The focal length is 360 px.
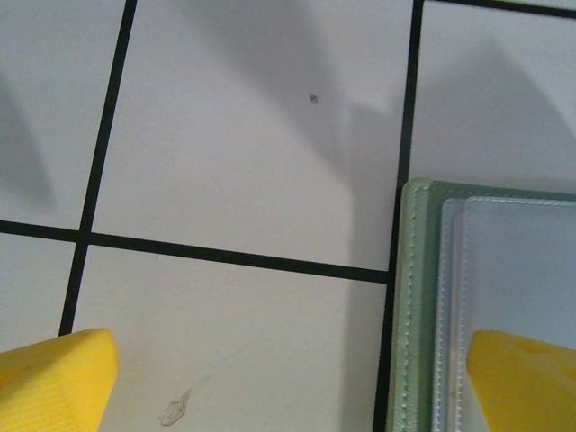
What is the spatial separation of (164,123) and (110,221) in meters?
0.037

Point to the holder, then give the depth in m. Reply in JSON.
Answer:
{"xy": [486, 297], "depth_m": 0.113}

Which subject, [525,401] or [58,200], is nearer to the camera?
[525,401]

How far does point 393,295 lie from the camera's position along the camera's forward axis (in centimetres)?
11.3

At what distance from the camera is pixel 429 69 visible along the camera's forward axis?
0.399 ft

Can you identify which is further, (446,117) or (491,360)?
(446,117)

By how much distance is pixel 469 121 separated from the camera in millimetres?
120

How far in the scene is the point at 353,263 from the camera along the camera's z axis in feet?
0.373

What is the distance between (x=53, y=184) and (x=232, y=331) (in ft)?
0.247

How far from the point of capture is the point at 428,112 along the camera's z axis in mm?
120

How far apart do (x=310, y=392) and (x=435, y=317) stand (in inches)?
1.79

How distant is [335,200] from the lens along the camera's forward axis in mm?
116

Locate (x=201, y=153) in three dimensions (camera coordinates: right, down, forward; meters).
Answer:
(-0.028, -0.021, 0.117)

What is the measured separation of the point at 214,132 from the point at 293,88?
0.100ft

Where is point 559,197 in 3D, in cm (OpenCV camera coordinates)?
(9.1, -0.7, 11.7)

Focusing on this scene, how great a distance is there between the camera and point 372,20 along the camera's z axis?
0.123 meters

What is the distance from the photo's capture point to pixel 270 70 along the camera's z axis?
121 mm
